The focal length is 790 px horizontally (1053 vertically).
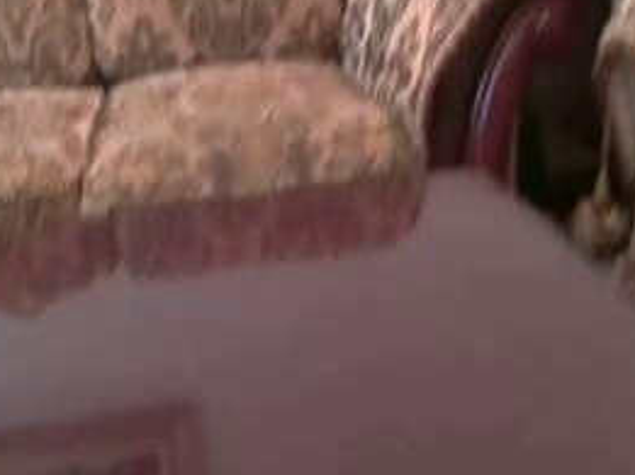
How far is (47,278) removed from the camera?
71.4 centimetres

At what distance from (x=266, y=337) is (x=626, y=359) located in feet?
0.85

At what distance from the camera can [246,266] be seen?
71.7 cm

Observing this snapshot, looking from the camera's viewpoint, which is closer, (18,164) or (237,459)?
(237,459)

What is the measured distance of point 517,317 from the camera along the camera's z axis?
0.61 meters

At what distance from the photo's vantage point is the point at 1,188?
1.12 metres

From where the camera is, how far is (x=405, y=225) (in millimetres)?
780

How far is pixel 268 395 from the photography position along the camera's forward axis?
53.8cm

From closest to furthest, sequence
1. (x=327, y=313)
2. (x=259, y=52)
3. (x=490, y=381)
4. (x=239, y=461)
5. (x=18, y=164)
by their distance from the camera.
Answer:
(x=239, y=461)
(x=490, y=381)
(x=327, y=313)
(x=18, y=164)
(x=259, y=52)

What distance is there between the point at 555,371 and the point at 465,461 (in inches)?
4.48

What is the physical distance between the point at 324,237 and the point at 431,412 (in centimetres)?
26.4

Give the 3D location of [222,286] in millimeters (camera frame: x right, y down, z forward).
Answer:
(-83, 32, 682)

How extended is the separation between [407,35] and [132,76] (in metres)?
0.65

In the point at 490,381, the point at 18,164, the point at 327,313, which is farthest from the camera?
the point at 18,164

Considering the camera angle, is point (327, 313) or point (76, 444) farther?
point (327, 313)

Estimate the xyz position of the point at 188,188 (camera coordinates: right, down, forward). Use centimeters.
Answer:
(-19.0, -5.3, 115.2)

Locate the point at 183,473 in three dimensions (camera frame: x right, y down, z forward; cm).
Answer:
(-8.2, 10.8, 47.4)

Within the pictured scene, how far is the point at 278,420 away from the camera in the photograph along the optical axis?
1.691 ft

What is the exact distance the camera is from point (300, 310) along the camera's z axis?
0.64 m

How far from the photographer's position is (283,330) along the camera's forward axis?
2.019 ft

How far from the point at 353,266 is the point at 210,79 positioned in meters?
0.91

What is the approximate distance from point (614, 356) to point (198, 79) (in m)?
1.13

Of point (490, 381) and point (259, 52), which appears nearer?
point (490, 381)
